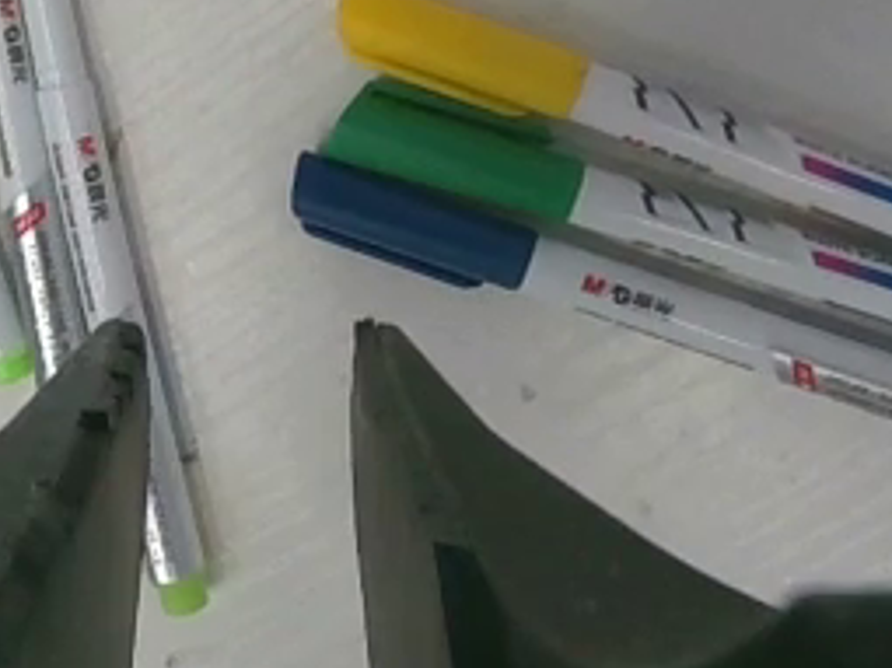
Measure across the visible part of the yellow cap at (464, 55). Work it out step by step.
Physical span ≈ 4.0 cm
Edge pixels: (339, 9), (575, 97)
Span in the image = sqrt((575 - 339)^2 + (97 - 9)^2) = 252 px
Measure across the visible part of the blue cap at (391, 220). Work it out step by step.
Physical span ≈ 4.0 cm
Edge pixels: (296, 187), (527, 269)
Span in the image = sqrt((527 - 296)^2 + (269 - 187)^2) = 245 px
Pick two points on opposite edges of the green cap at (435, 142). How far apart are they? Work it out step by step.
Physical span ≈ 4.0 cm
Edge pixels: (342, 117), (581, 183)
Span in the image = sqrt((581 - 342)^2 + (183 - 117)^2) = 248 px
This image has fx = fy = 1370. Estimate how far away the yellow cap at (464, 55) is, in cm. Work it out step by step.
Depth = focal length * physical span / span in the image = 1370 * 4.0 / 252 = 21.7 cm
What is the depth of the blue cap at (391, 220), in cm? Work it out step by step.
Depth = focal length * physical span / span in the image = 1370 * 4.0 / 245 = 22.4 cm
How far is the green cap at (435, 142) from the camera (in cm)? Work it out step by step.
Depth = focal length * physical span / span in the image = 1370 * 4.0 / 248 = 22.1 cm
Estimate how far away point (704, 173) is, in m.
0.22
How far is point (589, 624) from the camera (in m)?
0.07
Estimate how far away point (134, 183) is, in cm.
24.4
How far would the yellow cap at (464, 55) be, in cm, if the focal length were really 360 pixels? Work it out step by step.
Depth = focal length * physical span / span in the image = 360 * 4.0 / 252 = 5.7 cm
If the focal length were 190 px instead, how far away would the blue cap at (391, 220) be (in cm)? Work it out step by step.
Depth = focal length * physical span / span in the image = 190 * 4.0 / 245 = 3.1 cm
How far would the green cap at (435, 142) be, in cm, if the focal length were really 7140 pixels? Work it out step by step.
Depth = focal length * physical span / span in the image = 7140 * 4.0 / 248 = 115.2 cm
